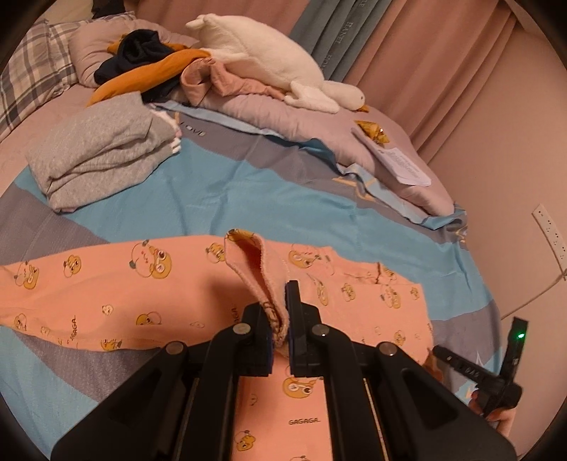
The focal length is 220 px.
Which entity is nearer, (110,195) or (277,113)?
(110,195)

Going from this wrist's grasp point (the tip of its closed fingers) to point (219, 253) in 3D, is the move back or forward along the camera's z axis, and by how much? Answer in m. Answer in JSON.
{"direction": "forward", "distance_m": 0.107}

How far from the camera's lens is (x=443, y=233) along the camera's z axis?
572mm

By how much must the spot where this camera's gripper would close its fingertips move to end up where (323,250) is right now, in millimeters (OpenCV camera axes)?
(58, -9, 186)

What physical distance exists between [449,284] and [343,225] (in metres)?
0.35

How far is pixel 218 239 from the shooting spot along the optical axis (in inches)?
9.72

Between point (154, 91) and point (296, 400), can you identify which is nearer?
point (296, 400)

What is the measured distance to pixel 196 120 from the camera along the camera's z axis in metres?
0.42

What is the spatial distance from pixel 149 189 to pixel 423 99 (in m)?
1.56

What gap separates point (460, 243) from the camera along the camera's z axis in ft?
2.12

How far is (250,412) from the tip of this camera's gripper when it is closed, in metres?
0.13

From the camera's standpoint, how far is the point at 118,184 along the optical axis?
230 mm

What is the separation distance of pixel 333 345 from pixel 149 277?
19.6 centimetres

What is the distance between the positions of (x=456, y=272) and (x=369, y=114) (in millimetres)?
894

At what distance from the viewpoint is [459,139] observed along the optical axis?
43.65 inches

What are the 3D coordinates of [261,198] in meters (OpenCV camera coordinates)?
(-0.035, -0.053, 0.332)

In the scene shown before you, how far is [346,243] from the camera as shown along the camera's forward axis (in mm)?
356

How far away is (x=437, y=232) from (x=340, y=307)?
54.0 centimetres

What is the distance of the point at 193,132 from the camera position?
1.256 feet

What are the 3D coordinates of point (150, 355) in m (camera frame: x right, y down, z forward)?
(-0.119, 0.110, 0.145)

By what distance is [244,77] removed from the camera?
20.05 inches

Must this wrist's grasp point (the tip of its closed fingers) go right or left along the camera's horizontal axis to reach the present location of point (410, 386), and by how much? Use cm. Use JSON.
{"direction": "right", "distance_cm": 4.0}

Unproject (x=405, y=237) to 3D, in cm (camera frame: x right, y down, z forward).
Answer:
(28.8, 1.2, 46.0)

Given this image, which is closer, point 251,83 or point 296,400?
point 296,400

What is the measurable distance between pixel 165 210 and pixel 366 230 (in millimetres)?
349

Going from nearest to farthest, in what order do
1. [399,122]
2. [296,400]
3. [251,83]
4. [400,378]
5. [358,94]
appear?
[400,378] < [296,400] < [251,83] < [358,94] < [399,122]

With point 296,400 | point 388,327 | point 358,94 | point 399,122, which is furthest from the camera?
point 399,122
